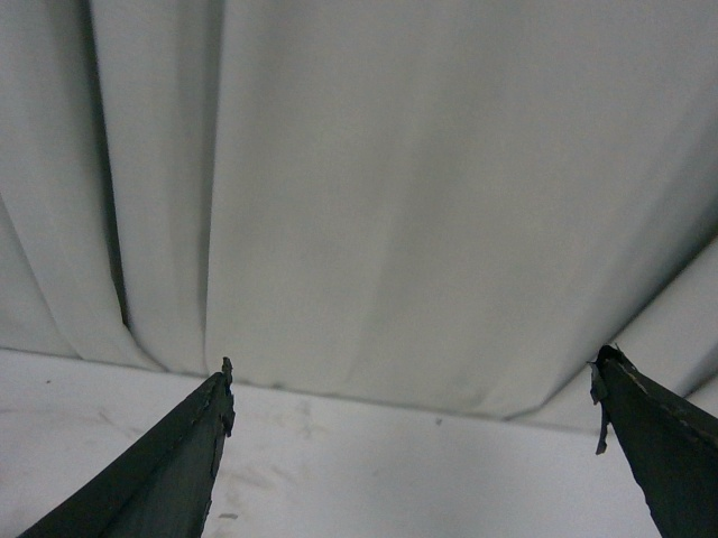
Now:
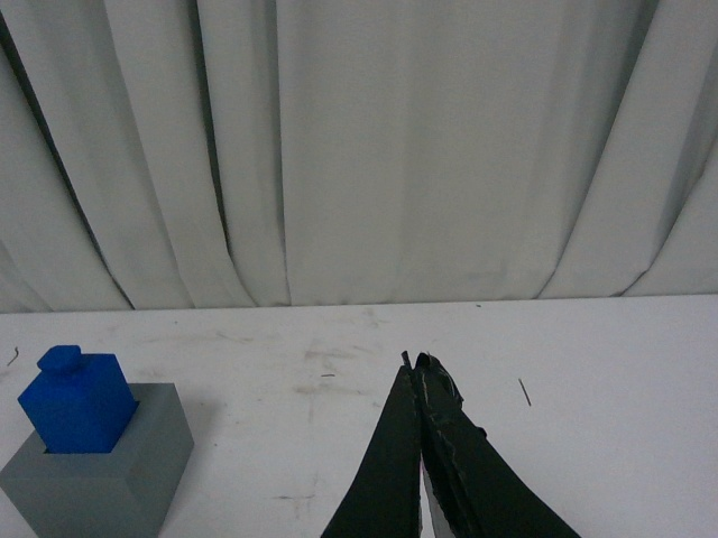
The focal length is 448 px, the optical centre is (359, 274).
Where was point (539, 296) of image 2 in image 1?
[511, 419]
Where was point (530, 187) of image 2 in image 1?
[539, 326]
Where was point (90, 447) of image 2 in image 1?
out of view
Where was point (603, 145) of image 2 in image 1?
[645, 298]
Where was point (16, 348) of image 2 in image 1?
out of view
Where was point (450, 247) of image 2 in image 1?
[420, 365]
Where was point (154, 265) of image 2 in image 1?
[21, 313]
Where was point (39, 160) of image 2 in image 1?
out of view
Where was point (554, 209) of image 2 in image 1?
[561, 351]
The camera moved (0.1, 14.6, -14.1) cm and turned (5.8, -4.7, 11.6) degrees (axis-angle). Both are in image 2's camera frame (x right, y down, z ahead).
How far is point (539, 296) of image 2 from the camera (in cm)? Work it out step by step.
Same point in image 1: (511, 419)
Lens distortion: small
Corrected for the turn = (511, 419) rotated by (-5.8, 4.7, -11.6) degrees = (593, 436)
Disparity in y = 436 - 296 = 140 px
Pixels from centre = 436 - 274 = 162 px
Depth = (focal length * move down - pixels from centre * move ahead) / disparity = (448 * 14.6 - 162 * (-14.1)) / 140 = (6540.8 - (-2284.2)) / 140 = 8825 / 140 = 63.0 cm
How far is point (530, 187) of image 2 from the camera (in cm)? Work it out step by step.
Same point in image 1: (539, 326)
Lens distortion: small
Corrected for the turn = (539, 326) rotated by (-5.8, 4.7, -11.6) degrees = (598, 332)
Disparity in y = 332 - 187 = 145 px
Pixels from centre = 332 - 274 = 58 px
Depth = (focal length * move down - pixels from centre * move ahead) / disparity = (448 * 14.6 - 58 * (-14.1)) / 145 = (6540.8 - (-817.8)) / 145 = 7358.6 / 145 = 50.7 cm
